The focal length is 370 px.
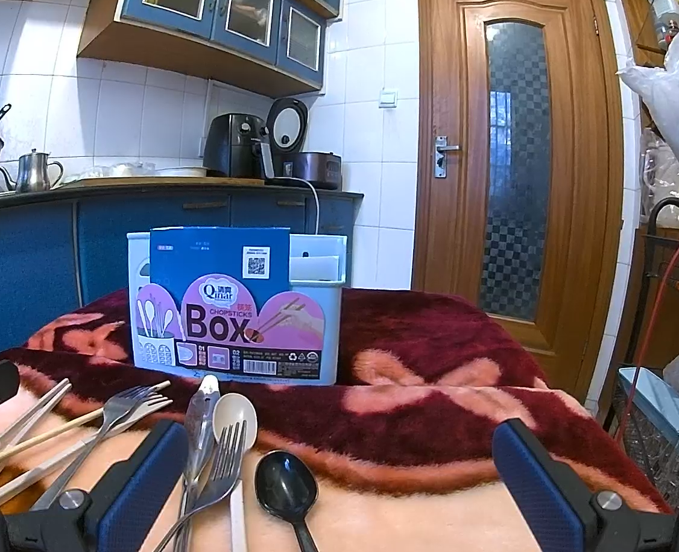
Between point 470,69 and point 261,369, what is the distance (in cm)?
153.5

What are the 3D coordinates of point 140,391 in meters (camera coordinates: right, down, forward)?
(-0.148, 0.082, 0.235)

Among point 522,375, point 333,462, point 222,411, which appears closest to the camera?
point 333,462

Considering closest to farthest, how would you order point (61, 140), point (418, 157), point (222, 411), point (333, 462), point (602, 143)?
point (333, 462) → point (222, 411) → point (61, 140) → point (602, 143) → point (418, 157)

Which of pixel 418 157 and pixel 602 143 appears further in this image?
pixel 418 157

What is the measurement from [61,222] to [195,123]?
0.981 metres

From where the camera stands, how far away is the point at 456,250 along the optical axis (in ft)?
4.847

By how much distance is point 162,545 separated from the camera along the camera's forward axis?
0.358 ft

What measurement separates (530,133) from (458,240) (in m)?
0.551

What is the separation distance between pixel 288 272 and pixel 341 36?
5.862 feet

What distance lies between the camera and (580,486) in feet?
0.205

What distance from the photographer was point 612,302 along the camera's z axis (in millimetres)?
1172

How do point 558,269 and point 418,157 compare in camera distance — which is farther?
point 418,157

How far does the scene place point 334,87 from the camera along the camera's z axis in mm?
1646

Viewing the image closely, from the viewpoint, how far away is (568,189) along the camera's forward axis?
122.4 cm

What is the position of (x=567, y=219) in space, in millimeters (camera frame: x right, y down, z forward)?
(887, -242, 1244)

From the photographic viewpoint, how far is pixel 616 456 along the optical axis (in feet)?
0.548

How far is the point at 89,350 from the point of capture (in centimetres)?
33.6

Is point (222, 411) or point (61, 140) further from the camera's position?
point (61, 140)

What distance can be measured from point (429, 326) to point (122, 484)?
387mm

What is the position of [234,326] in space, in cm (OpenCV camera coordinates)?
(-8.0, 3.7, 27.2)

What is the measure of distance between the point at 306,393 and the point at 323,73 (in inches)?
69.71

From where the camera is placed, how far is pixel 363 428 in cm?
22.0
